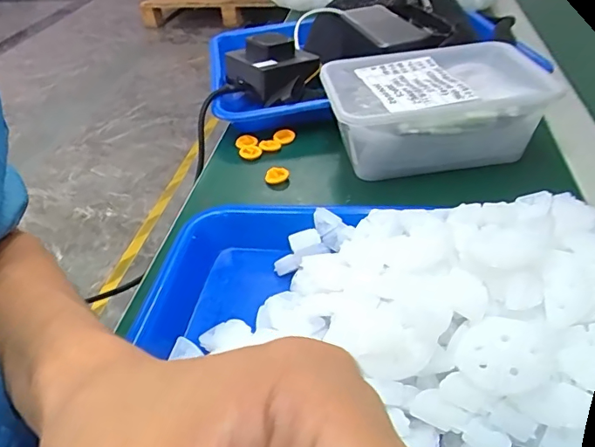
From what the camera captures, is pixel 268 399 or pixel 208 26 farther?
pixel 208 26

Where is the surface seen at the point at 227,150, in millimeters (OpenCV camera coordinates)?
(-64, -66, 453)

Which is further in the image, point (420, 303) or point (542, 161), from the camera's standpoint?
point (542, 161)

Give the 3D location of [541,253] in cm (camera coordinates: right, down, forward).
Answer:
(10.9, 1.3, 22.2)

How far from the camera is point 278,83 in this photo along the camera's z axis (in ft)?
1.61

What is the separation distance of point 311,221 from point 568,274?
0.494 feet

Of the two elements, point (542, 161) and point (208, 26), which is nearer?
point (542, 161)

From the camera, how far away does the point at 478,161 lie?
39.5 cm

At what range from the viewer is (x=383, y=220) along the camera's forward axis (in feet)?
0.92

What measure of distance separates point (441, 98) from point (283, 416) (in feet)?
1.03

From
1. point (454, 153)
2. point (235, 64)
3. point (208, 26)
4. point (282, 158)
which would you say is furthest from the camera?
point (208, 26)

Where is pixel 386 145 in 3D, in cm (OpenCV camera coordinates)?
(6.8, -5.9, 37.7)

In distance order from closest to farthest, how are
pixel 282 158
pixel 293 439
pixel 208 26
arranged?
pixel 293 439
pixel 282 158
pixel 208 26

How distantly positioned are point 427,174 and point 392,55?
11.4 cm

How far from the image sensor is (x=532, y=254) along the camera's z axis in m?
0.22

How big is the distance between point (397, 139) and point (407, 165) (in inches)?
1.11

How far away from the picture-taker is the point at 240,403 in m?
0.11

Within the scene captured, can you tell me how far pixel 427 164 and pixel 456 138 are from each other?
0.03 m

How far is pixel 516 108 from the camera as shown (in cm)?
36.3

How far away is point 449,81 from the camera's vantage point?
39.7cm

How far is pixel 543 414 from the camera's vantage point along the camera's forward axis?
193 millimetres

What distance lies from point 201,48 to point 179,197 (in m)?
1.15

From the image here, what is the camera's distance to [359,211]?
320mm
